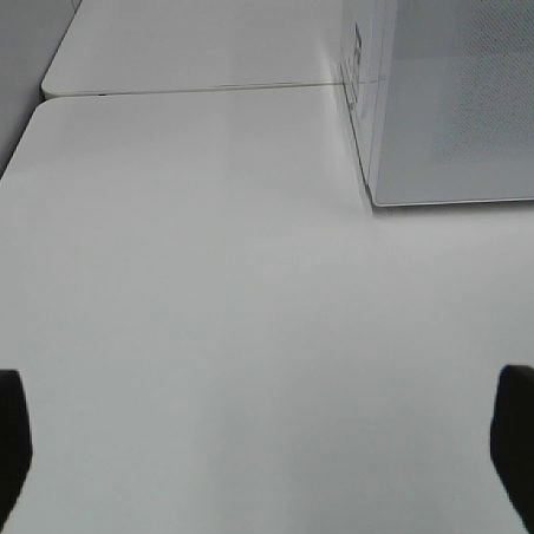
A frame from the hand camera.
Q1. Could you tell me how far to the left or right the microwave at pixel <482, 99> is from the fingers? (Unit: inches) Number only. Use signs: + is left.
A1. -6.9

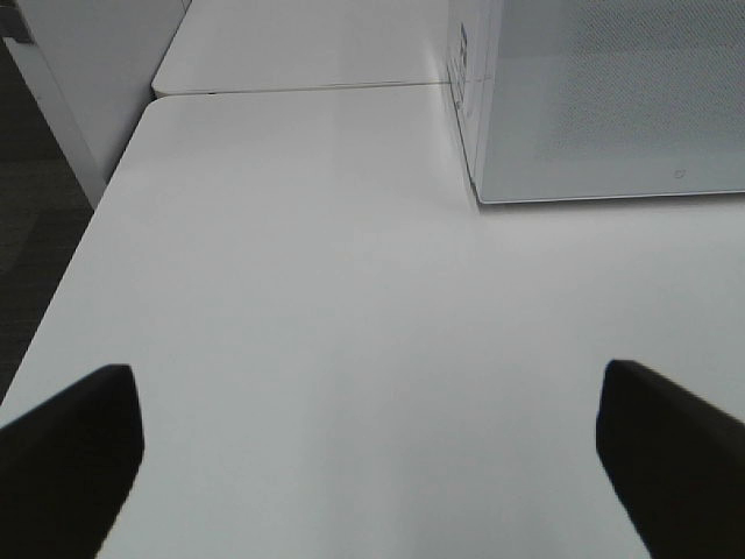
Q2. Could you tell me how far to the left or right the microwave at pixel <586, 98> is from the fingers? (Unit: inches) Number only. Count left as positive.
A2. -6.9

